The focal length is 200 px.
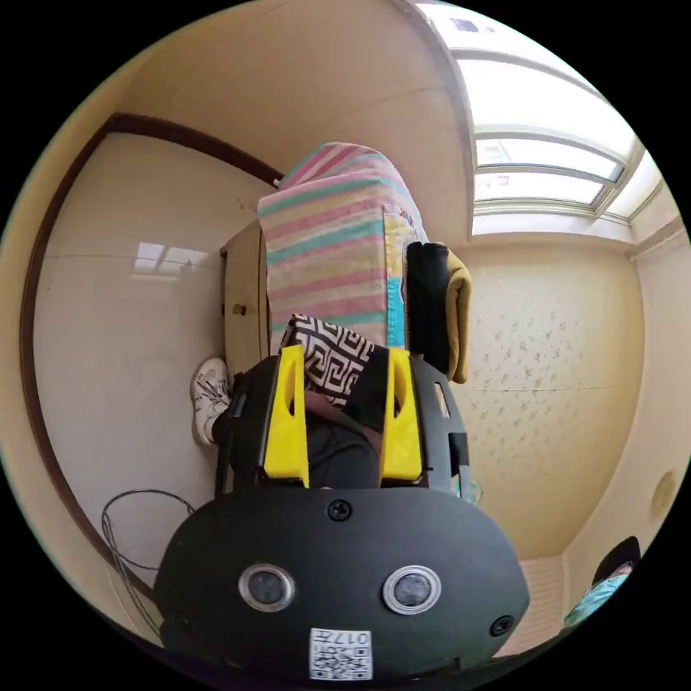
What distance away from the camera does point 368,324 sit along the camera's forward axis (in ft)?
0.928

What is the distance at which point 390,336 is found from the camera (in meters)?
0.285

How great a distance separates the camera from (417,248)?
287 mm
